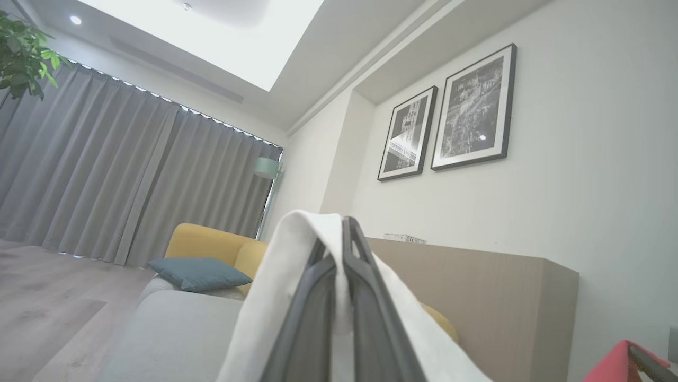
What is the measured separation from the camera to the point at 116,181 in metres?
2.93

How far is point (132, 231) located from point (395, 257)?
3217mm

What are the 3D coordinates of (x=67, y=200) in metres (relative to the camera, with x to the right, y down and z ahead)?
(-2.980, -0.027, 2.694)

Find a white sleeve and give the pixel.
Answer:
[297,276]

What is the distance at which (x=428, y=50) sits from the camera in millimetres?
1667

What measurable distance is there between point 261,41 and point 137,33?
144.9cm

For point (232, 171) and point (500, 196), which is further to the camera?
point (232, 171)

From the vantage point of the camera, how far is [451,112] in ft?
4.86

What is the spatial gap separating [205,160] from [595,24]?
3740 millimetres

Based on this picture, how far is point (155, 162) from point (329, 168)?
7.911ft

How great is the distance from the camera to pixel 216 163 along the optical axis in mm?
3492

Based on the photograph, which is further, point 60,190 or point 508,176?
point 60,190

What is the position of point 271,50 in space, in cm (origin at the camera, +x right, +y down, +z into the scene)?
(-66.2, -148.0, 248.8)

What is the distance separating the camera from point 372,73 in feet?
6.59

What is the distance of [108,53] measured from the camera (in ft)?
9.68

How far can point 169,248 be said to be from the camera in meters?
2.47

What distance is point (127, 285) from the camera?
2.25 m

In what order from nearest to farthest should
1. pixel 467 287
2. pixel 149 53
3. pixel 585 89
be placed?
pixel 467 287, pixel 585 89, pixel 149 53
